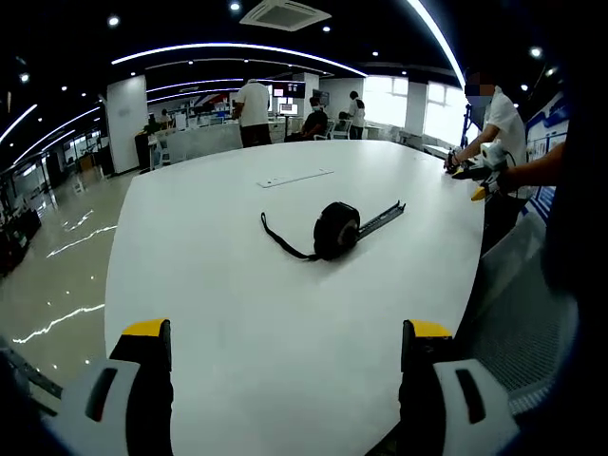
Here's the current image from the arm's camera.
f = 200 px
Question: closest to cam between the point at column 360, row 157 and the point at column 395, row 120?
Answer: point at column 360, row 157

Question: How far does the camera sit from the point at column 305, row 145? (in m) Digits only.
Answer: 1.22

Question: Which of the point at column 377, row 384 and the point at column 136, row 138 is at the greater distance from the camera?
Answer: point at column 136, row 138

Question: Hey, which is nearer the camera, the point at column 284, row 178 or the point at column 192, row 114?
Answer: point at column 284, row 178

Question: Work out how far the point at column 395, row 120 is from the point at column 305, row 145. (in m) Digits only.
Answer: 5.39

Question: Estimate the distance that separates the point at column 377, row 384 and the point at column 360, row 157. (in m) Digits only.
Answer: 1.08

